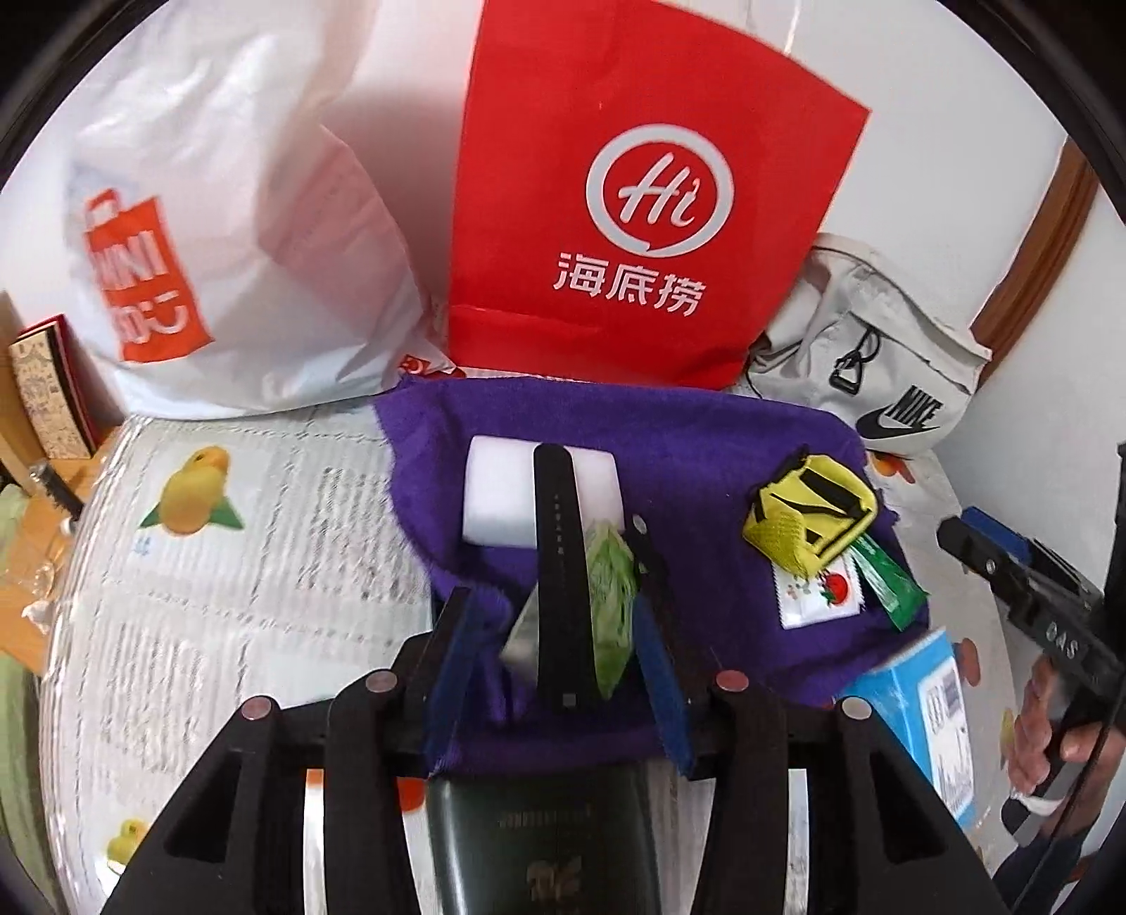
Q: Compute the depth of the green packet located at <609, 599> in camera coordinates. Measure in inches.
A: ~7.0 inches
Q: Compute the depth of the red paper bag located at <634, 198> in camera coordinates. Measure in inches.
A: ~7.8 inches
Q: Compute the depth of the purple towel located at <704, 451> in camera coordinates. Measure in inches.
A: ~11.8 inches
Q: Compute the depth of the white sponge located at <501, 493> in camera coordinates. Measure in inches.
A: ~8.1 inches
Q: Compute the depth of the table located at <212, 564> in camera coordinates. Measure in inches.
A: ~7.2 inches
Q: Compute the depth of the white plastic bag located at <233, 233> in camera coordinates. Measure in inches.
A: ~4.6 inches
